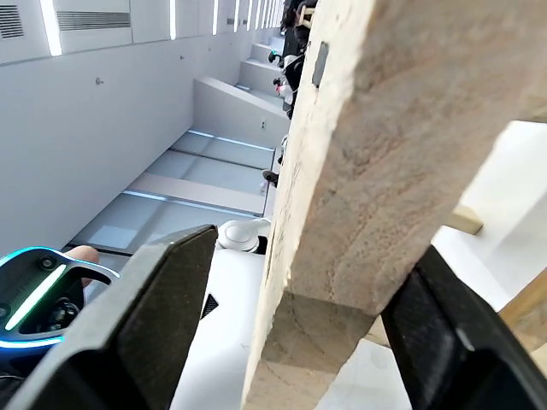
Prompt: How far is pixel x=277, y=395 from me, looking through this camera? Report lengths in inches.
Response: It's about 4.0 inches away.

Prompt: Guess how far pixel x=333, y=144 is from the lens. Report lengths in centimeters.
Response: It's about 5.1 centimeters away.

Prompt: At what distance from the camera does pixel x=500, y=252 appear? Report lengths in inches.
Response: That's 10.6 inches.

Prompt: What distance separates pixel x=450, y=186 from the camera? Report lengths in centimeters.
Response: Roughly 5.2 centimeters from the viewpoint.

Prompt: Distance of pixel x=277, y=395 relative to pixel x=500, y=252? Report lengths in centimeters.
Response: Around 28.6 centimeters, point to point.

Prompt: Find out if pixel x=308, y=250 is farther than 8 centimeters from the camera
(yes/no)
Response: No.

